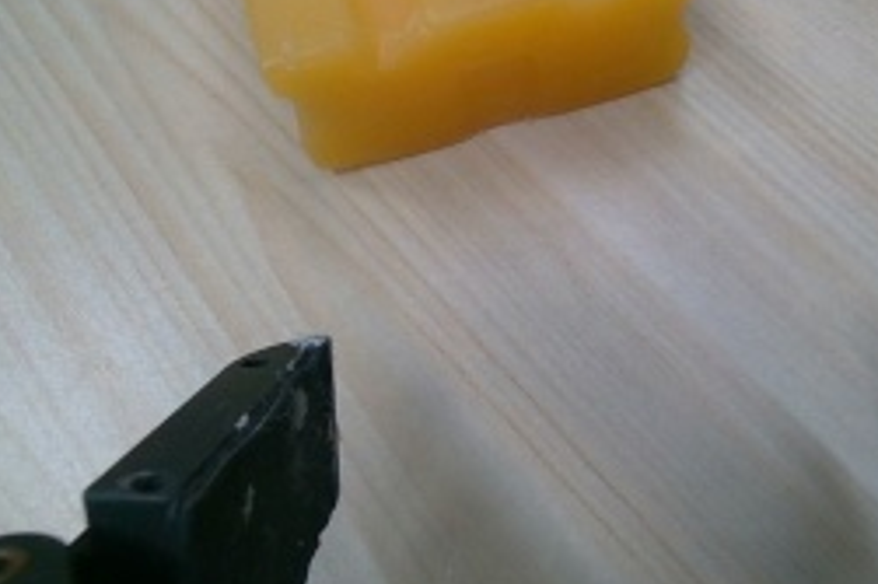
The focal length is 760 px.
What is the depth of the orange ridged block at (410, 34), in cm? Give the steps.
Physical size ≈ 7.0 cm
Edge pixels: (253, 34), (683, 34)
Size in pixels = 683 - 253 = 430 px
Distance = focal length * physical size / size in pixels = 760 * 7.0 / 430 = 12.4 cm
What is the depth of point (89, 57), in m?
0.151
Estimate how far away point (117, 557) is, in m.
0.061
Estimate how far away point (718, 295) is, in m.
0.130
